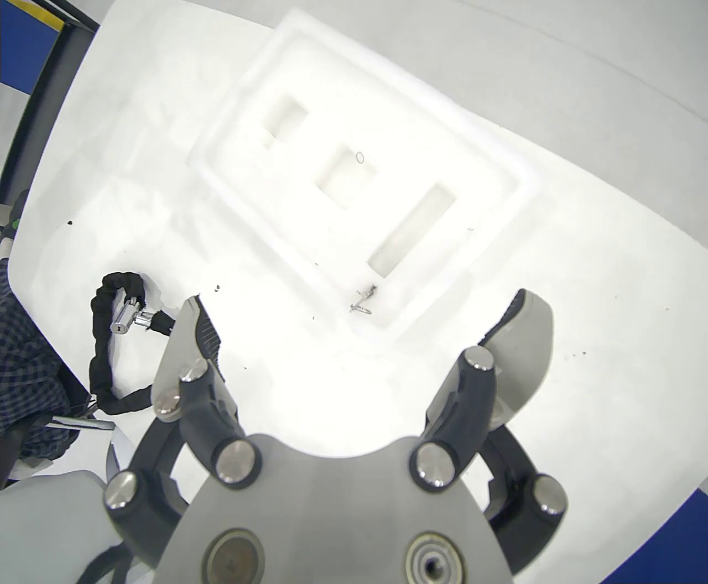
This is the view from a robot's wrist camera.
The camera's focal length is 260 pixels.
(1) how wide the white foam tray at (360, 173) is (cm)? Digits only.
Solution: 20.4
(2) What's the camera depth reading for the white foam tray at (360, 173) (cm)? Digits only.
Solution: 24.9
